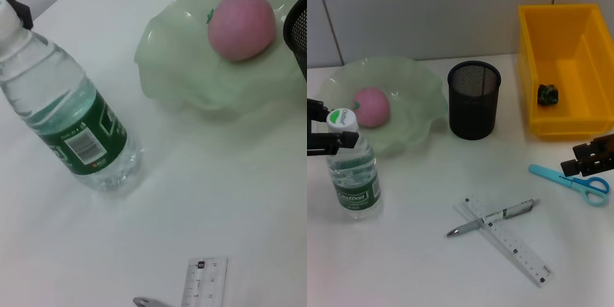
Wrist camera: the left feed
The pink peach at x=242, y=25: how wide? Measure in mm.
About 66 millimeters.
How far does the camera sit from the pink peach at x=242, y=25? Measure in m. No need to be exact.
About 0.45 meters.
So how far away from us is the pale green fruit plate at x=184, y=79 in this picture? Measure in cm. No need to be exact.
About 49 centimeters.
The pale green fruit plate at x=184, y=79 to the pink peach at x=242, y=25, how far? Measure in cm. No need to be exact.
About 8 centimeters.
